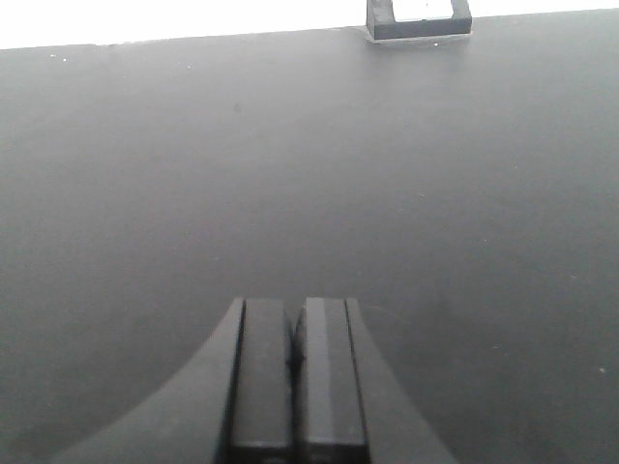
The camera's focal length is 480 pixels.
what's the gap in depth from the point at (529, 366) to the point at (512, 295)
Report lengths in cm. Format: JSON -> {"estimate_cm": 4.2}
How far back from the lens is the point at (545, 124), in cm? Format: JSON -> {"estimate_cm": 46.8}
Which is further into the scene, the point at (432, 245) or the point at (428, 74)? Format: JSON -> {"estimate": "point at (428, 74)"}
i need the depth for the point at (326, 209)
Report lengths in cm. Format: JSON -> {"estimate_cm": 37.8}
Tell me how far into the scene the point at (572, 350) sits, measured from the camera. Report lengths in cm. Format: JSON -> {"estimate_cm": 25.3}
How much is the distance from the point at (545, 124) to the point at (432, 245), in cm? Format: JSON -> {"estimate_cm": 22.8}
